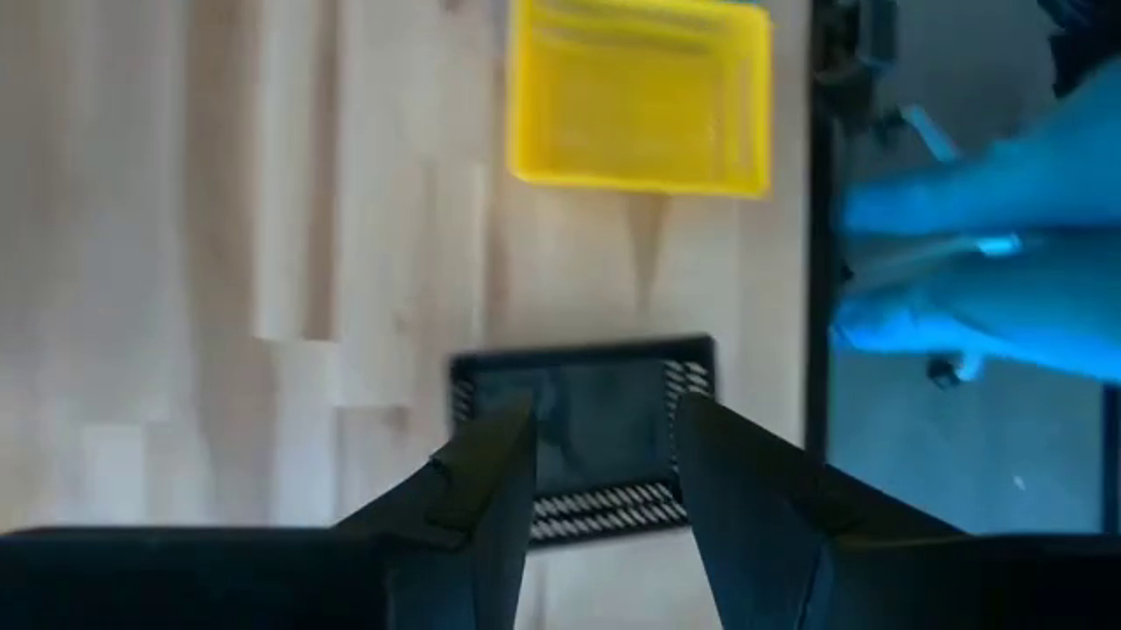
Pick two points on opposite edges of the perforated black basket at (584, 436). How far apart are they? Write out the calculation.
Actual span ~ 12.7 cm
Edges: (580, 346), (595, 540)
Span in the image = sqrt((595 - 580)**2 + (540 - 346)**2) = 195 px
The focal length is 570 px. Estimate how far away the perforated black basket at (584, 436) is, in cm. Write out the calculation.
Distance from the camera = focal length * actual span / span in the image = 570 * 12.7 / 195 = 37.1 cm
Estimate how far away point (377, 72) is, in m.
0.340
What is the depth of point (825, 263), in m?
0.410
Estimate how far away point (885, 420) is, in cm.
45.9
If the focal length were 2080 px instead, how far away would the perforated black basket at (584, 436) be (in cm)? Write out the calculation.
Distance from the camera = focal length * actual span / span in the image = 2080 * 12.7 / 195 = 135.5 cm
